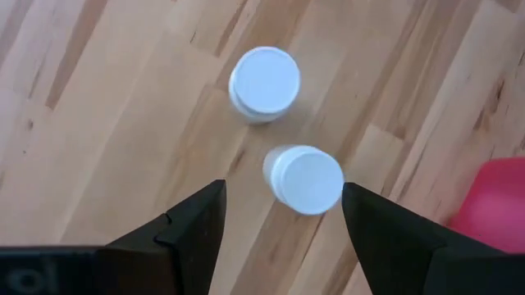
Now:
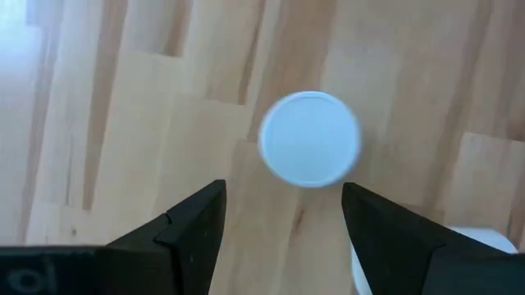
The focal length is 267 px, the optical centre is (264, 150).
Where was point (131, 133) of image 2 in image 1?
[113, 51]
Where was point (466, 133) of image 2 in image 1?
[370, 123]
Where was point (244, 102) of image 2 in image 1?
[219, 55]
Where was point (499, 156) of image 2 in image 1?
[387, 144]
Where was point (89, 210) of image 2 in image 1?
[52, 108]
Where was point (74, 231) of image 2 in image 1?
[31, 123]
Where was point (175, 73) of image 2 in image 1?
[168, 12]
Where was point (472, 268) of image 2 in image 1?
on the gripper
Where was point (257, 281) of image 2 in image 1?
hidden
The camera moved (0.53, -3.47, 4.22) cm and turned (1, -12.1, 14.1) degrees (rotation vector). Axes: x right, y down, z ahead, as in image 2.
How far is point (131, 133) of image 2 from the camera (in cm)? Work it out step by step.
In image 1: (113, 51)
Lens distortion: small
Corrected for the turn = (113, 51) rotated by (-1, 12.1, -14.1) degrees = (164, 95)
Parallax in y = 95 - 133 = -38 px
Pixels from centre = 95 - 150 = -55 px
Depth = (focal length · move down - pixels from centre · move ahead) / parallax = (267 · (-3.47) - (-55) · 4.22) / (-38) = (-926.49 - (-232.1)) / (-38) = -694.39 / (-38) = 18.3 cm
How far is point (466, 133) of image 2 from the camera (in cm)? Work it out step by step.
In image 1: (370, 123)
Lens distortion: small
Corrected for the turn = (370, 123) rotated by (-1, 12.1, -14.1) degrees = (431, 90)
Parallax in y = 90 - 133 = -43 px
Pixels from centre = 90 - 150 = -60 px
Depth = (focal length · move down - pixels from centre · move ahead) / parallax = (267 · (-3.47) - (-60) · 4.22) / (-43) = (-926.49 - (-253.2)) / (-43) = -673.29 / (-43) = 15.7 cm
